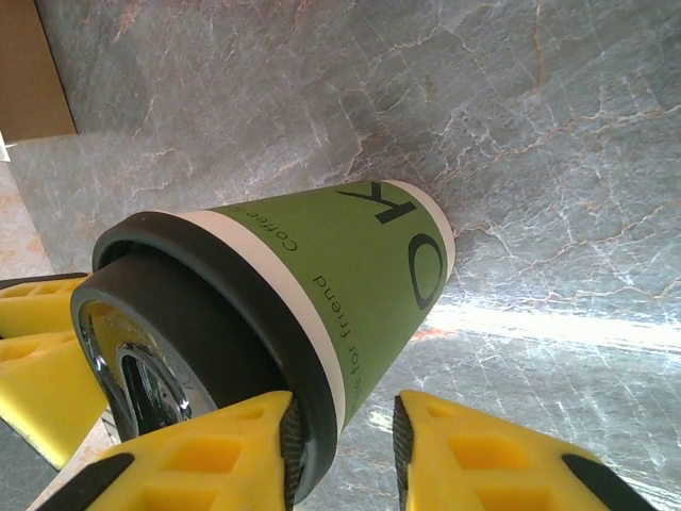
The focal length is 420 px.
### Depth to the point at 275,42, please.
About 19.9 cm.

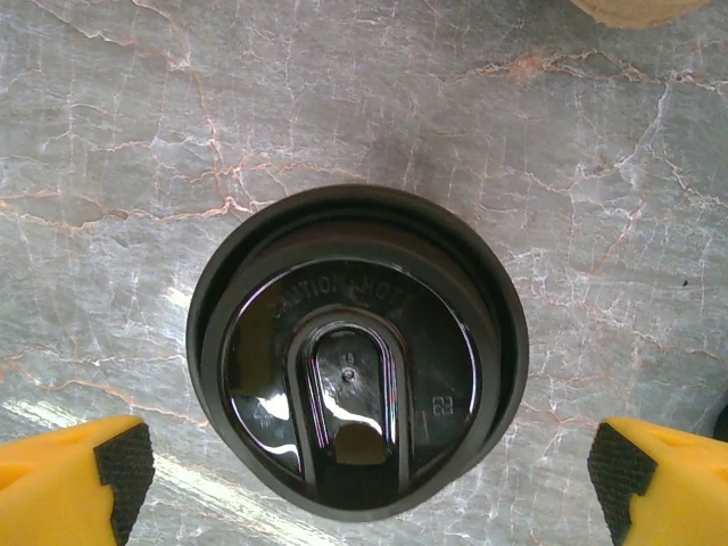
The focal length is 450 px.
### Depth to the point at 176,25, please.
About 20.2 cm.

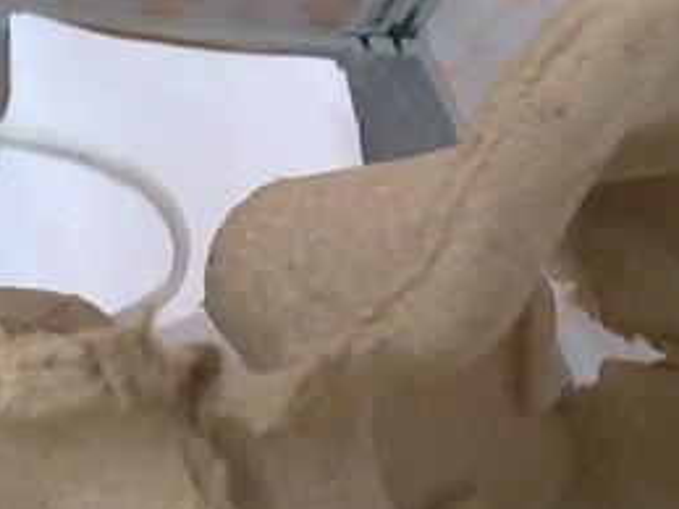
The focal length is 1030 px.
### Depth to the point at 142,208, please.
About 51.8 cm.

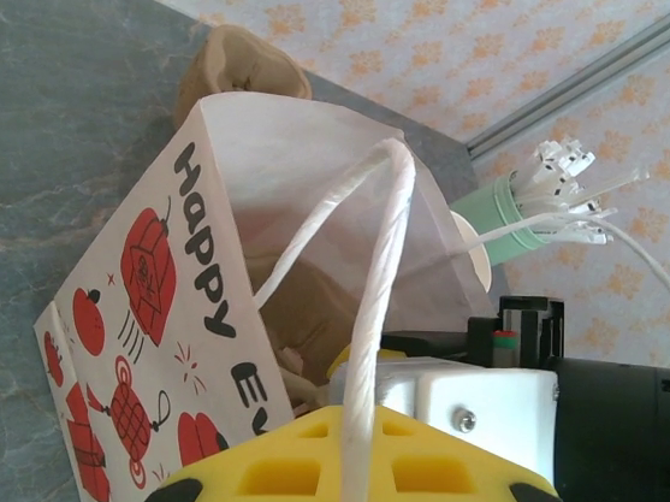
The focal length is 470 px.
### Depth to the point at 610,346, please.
About 73.1 cm.

